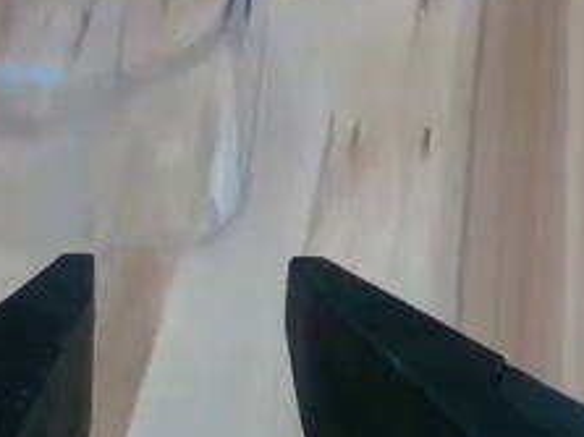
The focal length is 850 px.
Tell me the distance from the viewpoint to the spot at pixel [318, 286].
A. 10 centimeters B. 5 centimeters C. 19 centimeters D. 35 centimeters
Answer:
A
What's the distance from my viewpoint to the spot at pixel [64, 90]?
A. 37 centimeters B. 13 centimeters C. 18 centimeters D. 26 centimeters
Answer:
A
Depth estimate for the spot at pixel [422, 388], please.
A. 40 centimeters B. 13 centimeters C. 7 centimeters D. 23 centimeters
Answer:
C
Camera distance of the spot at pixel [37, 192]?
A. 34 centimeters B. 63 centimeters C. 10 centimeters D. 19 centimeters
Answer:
A
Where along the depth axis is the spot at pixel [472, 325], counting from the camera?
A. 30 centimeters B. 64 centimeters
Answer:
A
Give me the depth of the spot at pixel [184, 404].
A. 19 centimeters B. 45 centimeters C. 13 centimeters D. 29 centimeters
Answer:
D
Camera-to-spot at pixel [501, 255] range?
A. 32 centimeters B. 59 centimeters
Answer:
A
